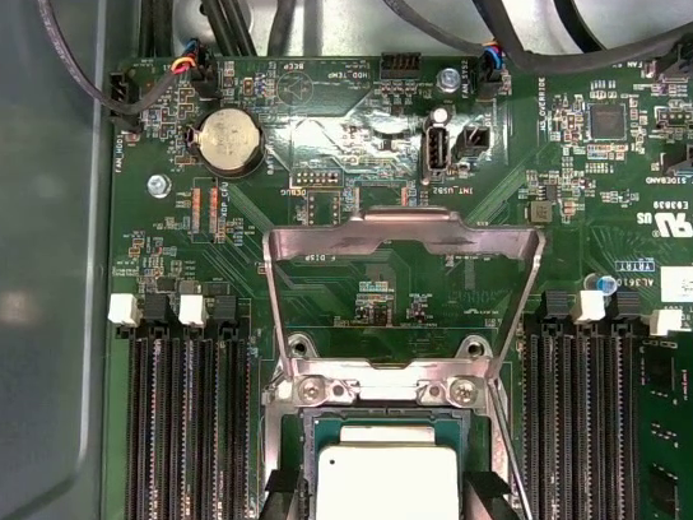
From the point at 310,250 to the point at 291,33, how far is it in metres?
0.085

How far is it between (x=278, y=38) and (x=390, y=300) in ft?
0.338

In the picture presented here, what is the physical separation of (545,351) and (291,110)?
11.2 centimetres

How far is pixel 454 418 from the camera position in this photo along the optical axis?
15.3 cm

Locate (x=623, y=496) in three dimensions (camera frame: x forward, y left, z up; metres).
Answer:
(0.151, -0.085, -0.072)

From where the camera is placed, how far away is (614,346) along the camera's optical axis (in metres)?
0.153

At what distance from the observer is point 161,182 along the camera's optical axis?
16.5cm

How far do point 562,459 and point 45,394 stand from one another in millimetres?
152

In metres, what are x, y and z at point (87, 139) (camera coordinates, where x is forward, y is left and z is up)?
(0.156, 0.080, 0.037)

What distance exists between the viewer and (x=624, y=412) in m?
0.153

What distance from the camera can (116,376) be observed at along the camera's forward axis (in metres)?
0.157

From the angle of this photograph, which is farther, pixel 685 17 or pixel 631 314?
pixel 685 17

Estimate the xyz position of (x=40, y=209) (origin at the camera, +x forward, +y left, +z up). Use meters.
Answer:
(0.132, 0.081, 0.013)

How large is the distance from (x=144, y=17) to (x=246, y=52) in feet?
0.132

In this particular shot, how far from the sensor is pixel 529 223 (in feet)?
0.538

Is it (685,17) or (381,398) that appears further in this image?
(685,17)

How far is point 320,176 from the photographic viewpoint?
165 mm

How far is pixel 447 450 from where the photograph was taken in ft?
0.488

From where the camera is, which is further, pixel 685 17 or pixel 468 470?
pixel 685 17

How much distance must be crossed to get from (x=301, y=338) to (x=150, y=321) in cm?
4.5

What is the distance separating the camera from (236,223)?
164 millimetres
